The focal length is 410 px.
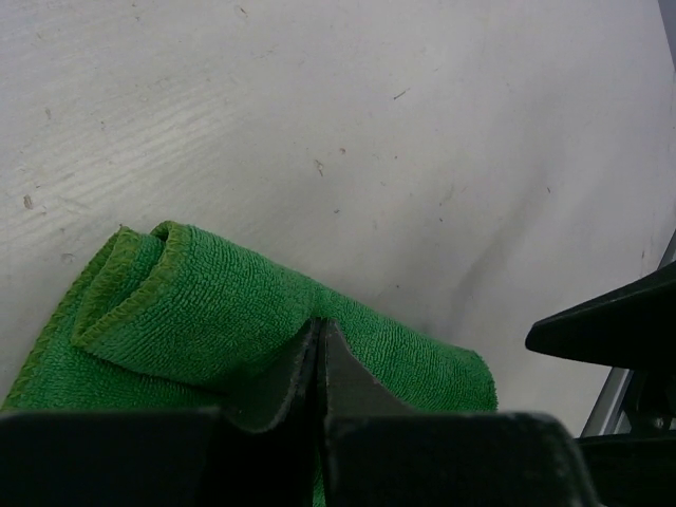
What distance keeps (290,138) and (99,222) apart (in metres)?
0.08

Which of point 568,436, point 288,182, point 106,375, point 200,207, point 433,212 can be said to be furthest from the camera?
point 433,212

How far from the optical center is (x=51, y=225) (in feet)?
0.39

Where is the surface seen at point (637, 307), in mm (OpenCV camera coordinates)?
(98, 17, 136)

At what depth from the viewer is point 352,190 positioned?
0.601 ft

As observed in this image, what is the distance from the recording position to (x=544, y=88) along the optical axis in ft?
0.92

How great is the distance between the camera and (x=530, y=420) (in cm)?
3.4

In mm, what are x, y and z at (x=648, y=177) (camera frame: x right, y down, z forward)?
(284, -74, 381)

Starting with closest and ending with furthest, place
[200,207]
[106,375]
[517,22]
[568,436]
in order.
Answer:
[568,436] → [106,375] → [200,207] → [517,22]

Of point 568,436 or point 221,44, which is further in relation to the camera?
point 221,44

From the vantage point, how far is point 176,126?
14.1 cm

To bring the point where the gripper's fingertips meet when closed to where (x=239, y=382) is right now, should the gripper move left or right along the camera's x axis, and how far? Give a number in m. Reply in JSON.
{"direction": "left", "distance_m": 0.023}

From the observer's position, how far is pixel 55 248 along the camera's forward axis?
0.394 feet

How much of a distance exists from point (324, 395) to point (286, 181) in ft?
0.34

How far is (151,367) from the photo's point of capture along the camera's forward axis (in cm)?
11.0

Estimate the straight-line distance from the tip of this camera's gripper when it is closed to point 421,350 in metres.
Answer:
0.04

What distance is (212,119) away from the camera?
14.9cm

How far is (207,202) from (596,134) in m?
0.32

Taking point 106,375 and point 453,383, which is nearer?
point 106,375

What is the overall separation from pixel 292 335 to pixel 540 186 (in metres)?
0.22

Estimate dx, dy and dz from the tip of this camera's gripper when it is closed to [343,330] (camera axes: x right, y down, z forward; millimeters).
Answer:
(8, 1, -3)

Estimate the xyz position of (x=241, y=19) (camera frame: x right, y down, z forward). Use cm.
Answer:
(-4.0, -9.1, 15.6)

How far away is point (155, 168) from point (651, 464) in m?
0.17

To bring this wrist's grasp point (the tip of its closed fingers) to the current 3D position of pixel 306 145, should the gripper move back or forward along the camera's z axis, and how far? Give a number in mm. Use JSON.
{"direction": "forward", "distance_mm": 23}

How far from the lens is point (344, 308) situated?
0.15 meters
